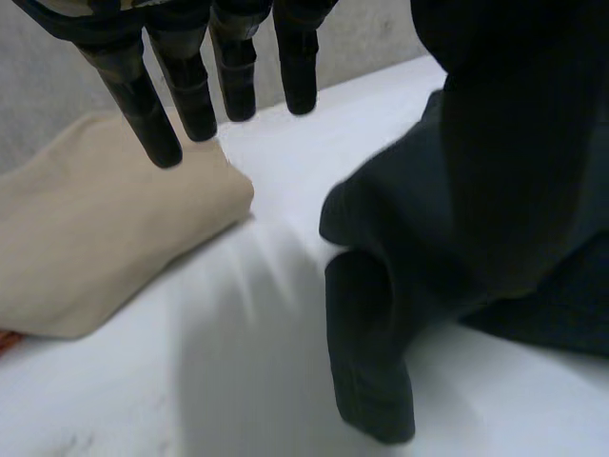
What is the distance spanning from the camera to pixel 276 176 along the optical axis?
38.4 cm

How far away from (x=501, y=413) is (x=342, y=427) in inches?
2.54

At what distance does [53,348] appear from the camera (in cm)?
22.7

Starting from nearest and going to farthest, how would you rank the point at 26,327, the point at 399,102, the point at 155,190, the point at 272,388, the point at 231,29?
the point at 231,29 < the point at 272,388 < the point at 26,327 < the point at 155,190 < the point at 399,102

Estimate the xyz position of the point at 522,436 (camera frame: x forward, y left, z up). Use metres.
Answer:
(0.141, -0.083, -0.078)

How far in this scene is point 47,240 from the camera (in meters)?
0.240

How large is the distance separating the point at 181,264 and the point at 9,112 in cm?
51.9

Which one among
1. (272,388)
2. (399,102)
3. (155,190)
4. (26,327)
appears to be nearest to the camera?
(272,388)

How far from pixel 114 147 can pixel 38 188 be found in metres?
0.065

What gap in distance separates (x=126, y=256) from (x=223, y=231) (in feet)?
0.261

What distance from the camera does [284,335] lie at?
19.7 cm

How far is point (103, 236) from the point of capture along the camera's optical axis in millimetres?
242

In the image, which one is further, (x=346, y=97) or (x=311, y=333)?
(x=346, y=97)

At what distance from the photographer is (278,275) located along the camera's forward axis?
9.49 inches

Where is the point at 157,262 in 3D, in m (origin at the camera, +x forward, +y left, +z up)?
(0.252, 0.100, -0.021)

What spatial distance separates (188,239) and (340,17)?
582mm

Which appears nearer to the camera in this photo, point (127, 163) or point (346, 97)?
point (127, 163)

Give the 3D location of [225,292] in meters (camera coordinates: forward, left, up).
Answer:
(0.237, 0.051, -0.039)

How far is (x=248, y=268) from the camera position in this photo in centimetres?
25.4

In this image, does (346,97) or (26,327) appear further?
(346,97)

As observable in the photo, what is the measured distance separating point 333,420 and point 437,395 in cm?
4.5

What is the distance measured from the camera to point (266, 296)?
226mm

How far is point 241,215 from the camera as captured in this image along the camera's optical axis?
29.3cm
